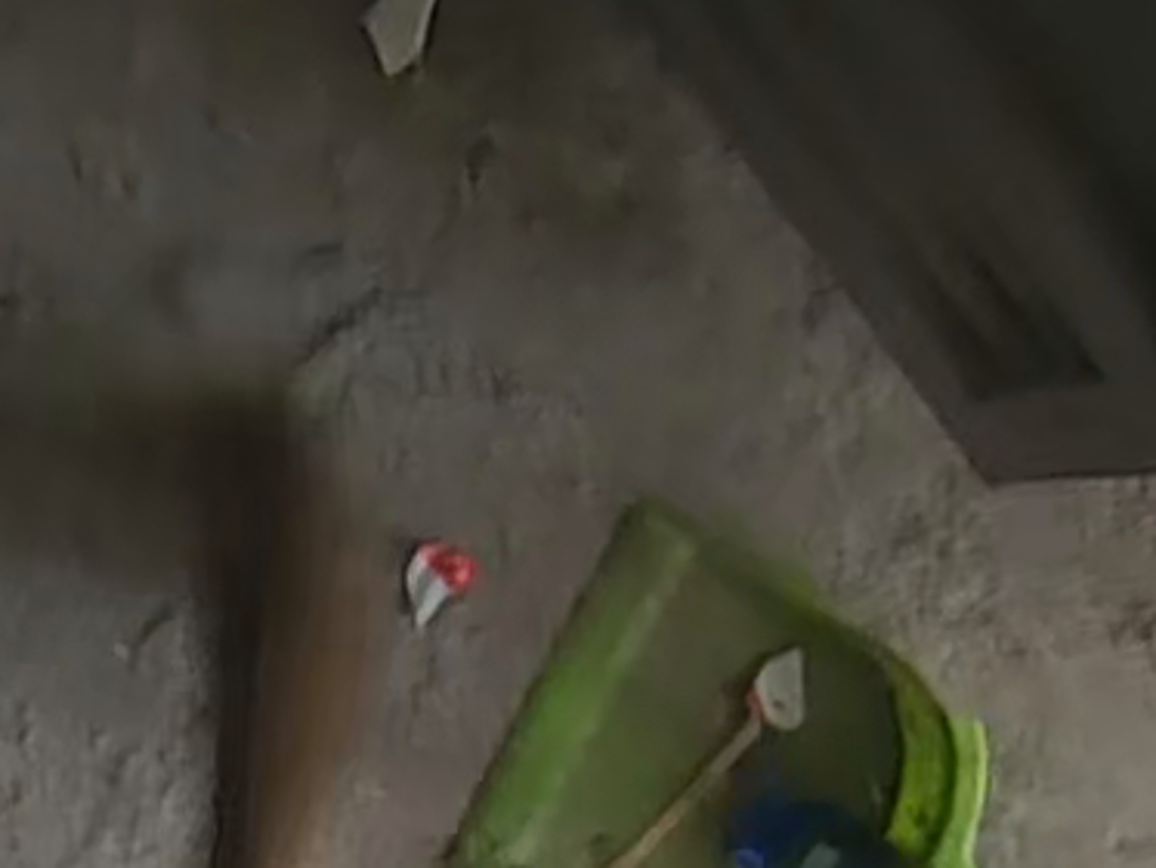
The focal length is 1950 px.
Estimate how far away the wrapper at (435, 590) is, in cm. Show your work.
Endpoints: (424, 542), (424, 628)
Real span ~ 4.6 cm
Span in pixels = 628 - 542 = 86 px
Depth = focal length * real span / span in pixels = 1950 * 4.6 / 86 = 104.3 cm
